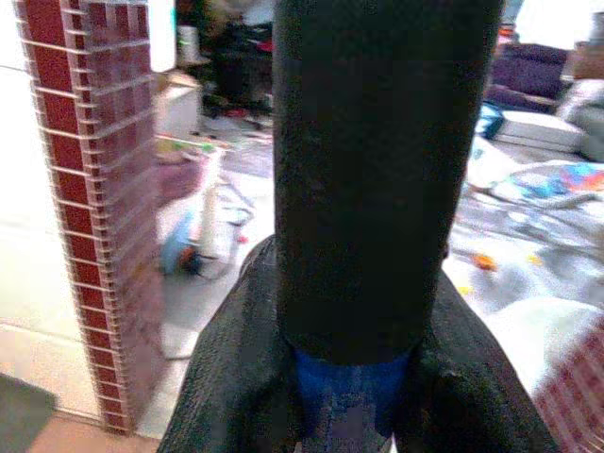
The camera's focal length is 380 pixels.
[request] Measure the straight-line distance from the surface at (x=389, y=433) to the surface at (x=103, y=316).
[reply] Approximately 639 millimeters.
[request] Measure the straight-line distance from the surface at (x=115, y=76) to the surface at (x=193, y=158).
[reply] Approximately 441 millimeters.
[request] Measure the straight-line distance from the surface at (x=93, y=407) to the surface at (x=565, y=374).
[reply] Approximately 959 millimeters.
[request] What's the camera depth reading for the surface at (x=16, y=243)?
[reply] 576 millimeters or so.
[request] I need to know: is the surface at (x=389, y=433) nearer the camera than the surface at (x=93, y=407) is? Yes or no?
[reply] yes
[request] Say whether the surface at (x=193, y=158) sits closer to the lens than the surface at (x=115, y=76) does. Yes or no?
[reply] no
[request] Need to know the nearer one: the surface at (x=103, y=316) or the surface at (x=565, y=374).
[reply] Closer: the surface at (x=103, y=316)
